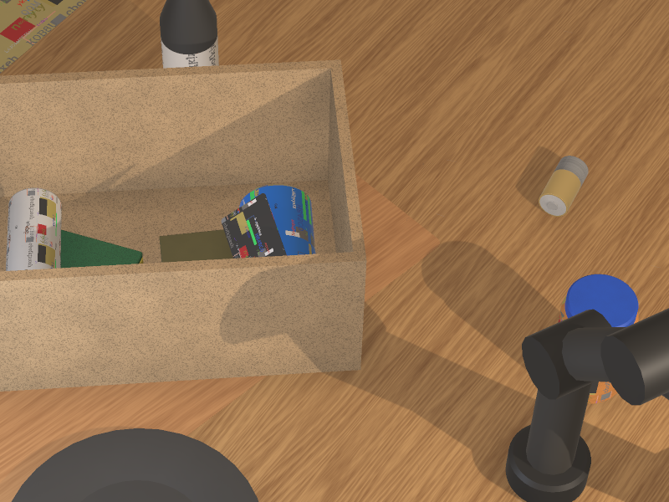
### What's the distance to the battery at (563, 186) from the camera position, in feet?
6.0 feet

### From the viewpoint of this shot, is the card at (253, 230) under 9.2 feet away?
yes

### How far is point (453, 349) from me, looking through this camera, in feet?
5.7 feet

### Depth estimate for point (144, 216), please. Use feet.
6.0 feet

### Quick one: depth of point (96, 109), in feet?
5.7 feet

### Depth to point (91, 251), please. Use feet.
5.8 feet

